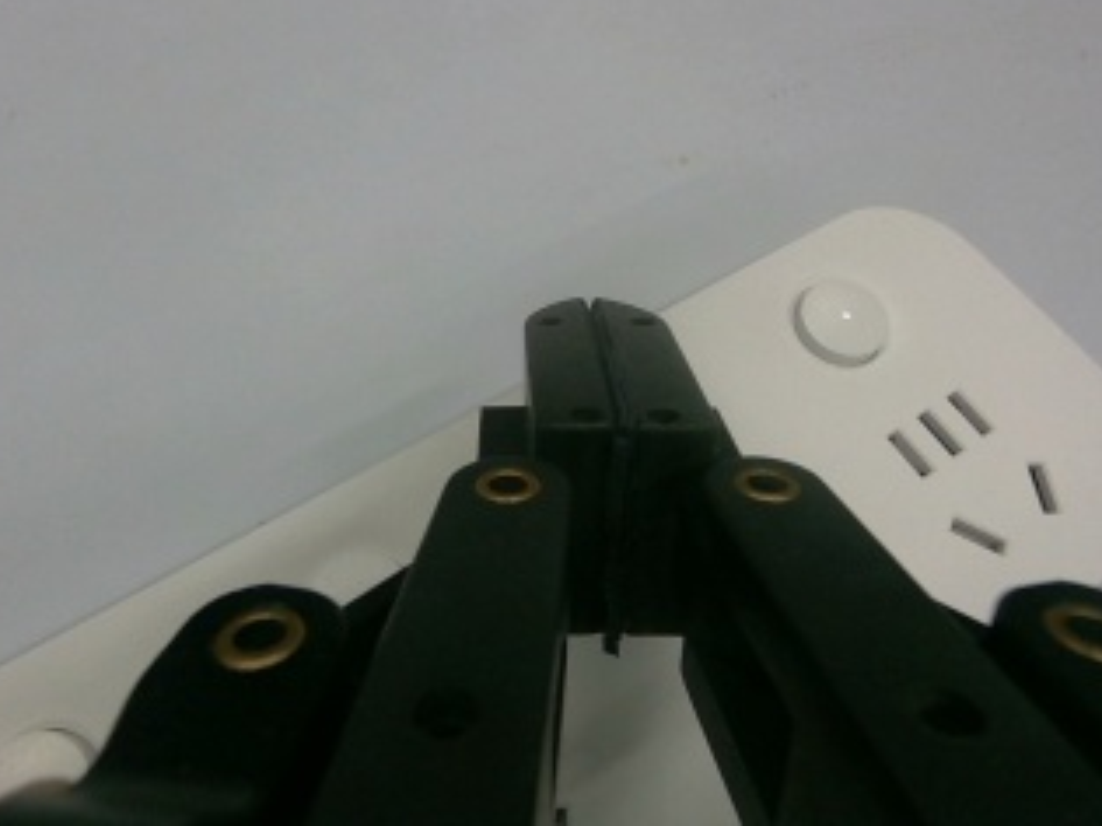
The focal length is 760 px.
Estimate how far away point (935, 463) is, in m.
0.12
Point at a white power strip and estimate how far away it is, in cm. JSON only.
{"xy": [886, 372], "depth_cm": 12.2}
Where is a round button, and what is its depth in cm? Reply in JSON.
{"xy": [841, 323], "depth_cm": 12.4}
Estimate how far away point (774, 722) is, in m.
0.07
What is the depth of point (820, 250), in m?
0.13
